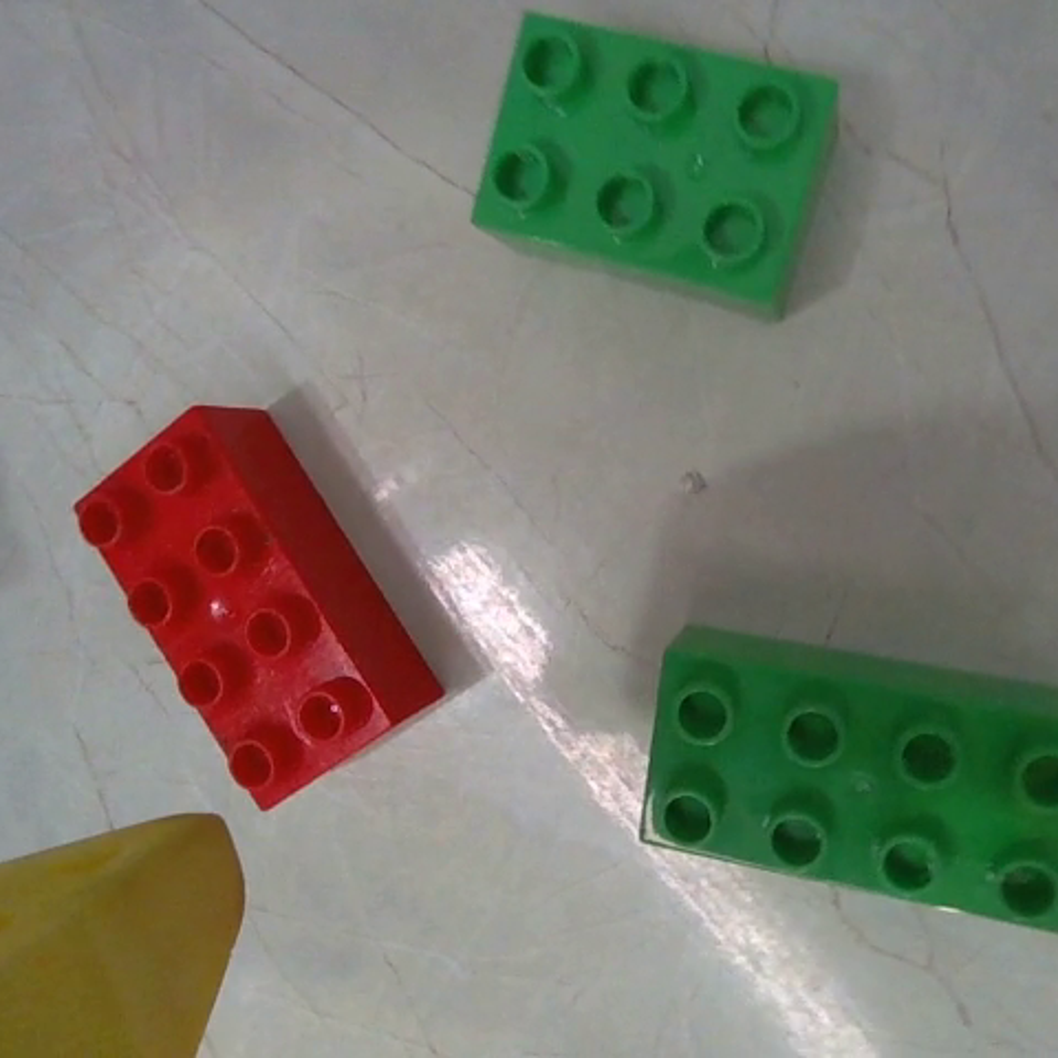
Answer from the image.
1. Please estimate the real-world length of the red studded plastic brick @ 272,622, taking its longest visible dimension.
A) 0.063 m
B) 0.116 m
A
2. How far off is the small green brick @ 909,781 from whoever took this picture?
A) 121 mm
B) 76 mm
A
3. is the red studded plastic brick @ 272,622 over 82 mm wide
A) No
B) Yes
A
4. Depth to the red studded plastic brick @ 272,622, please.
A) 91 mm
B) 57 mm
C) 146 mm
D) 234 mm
C
